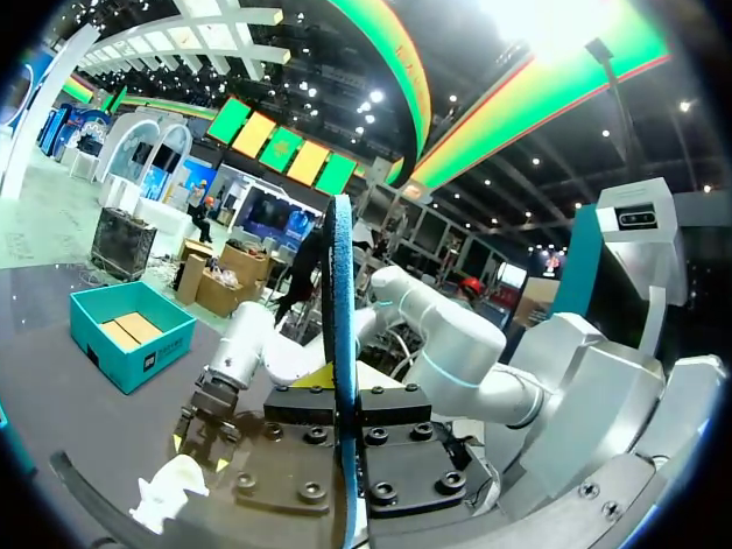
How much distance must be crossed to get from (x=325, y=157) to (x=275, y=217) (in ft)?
7.406

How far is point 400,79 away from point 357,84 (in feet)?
4.612

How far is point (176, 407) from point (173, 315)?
1.192ft

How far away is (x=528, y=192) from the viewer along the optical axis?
5391 mm

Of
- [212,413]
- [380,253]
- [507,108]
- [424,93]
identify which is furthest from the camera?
[424,93]

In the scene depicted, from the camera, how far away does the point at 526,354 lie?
0.458 m

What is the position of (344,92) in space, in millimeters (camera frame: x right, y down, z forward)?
(-482, -4369, 4747)

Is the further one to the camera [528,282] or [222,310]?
[528,282]

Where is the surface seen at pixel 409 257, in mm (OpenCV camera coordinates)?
(473, -189, 2646)

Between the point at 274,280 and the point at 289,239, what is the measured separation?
7.895 ft

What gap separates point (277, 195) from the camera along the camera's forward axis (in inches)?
246.12

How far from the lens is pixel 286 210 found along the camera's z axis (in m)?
6.289

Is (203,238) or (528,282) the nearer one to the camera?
(203,238)

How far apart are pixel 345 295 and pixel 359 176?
7.423m

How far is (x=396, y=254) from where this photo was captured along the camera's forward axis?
2646 mm

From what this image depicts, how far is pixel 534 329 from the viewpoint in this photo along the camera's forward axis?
0.470m

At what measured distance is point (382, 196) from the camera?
233.4 centimetres

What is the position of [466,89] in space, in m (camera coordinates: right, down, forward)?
(1.970, -3.541, 3.449)

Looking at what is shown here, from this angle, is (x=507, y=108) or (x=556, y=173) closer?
(x=507, y=108)

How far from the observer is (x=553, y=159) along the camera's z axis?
150.11 inches

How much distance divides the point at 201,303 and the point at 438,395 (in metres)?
3.086

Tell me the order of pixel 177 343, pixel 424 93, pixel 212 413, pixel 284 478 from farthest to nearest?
1. pixel 424 93
2. pixel 177 343
3. pixel 212 413
4. pixel 284 478

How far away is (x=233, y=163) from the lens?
19.758ft
